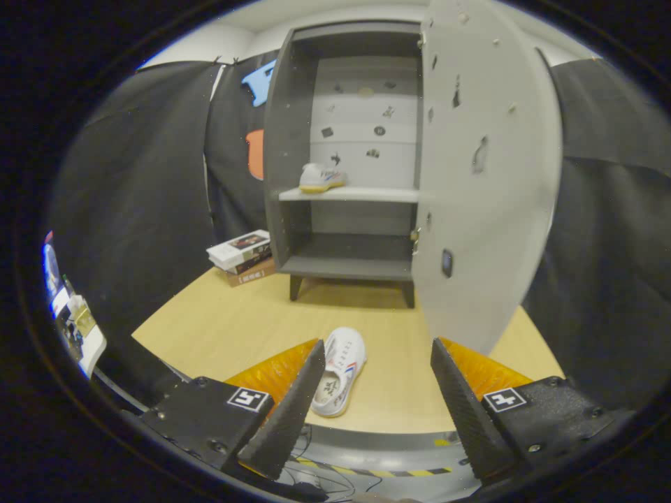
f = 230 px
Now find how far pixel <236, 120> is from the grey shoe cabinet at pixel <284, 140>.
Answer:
25.0 in.
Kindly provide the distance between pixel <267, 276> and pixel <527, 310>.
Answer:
53.1 in.
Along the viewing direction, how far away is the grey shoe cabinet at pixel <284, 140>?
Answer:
20.0 in.
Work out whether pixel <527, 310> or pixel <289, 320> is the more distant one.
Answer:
Pixel <527, 310>.
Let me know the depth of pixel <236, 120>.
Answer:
33.4 in.
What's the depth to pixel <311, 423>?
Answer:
10.6 in.
